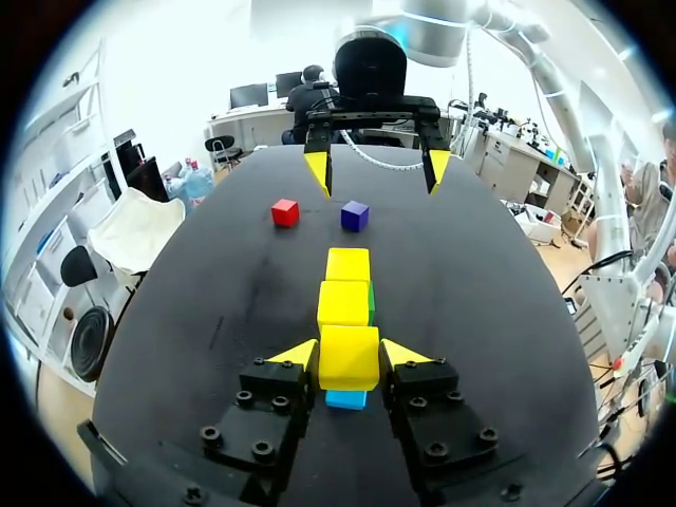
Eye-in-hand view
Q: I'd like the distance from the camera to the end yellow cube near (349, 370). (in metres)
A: Maybe 0.100 metres.
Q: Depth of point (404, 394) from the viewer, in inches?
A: Point (404, 394) sits about 2.7 inches away.
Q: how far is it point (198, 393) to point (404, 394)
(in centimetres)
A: The distance is about 20.6 centimetres.
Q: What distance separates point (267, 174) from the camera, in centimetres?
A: 47.4 centimetres, roughly.
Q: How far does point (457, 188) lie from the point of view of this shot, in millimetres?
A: Looks like 458 millimetres.
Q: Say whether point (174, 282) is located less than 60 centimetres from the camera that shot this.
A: yes
